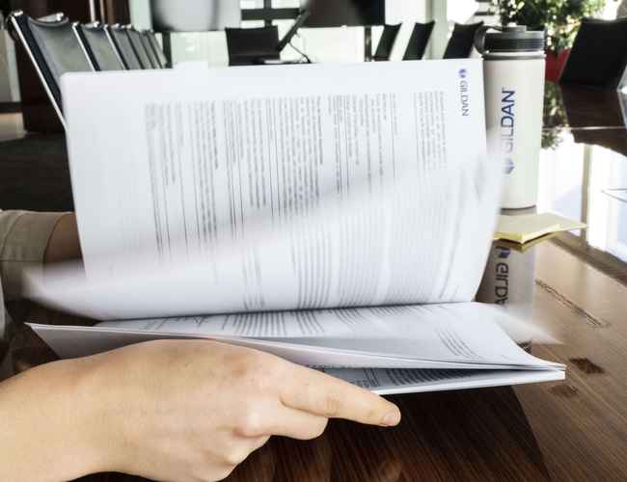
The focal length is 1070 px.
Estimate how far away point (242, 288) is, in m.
1.102
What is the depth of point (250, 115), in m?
1.108
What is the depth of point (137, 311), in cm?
111.5
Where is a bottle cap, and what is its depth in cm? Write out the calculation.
Position in the image: (509, 40)
Edges: (475, 39), (545, 40)
Size in the image = sqrt((545 - 475)**2 + (40 - 39)**2) = 70 px
Real size ~ 9.0 cm
Depth = focal length * real size / size in the image = 1070 * 9.0 / 70 = 137.6 cm
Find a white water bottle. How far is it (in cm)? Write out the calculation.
Position in the image: (515, 106)
Edges: (509, 27), (519, 208)
Size in the image = sqrt((519 - 509)**2 + (208 - 27)**2) = 181 px
Real size ~ 23.5 cm
Depth = focal length * real size / size in the image = 1070 * 23.5 / 181 = 138.9 cm
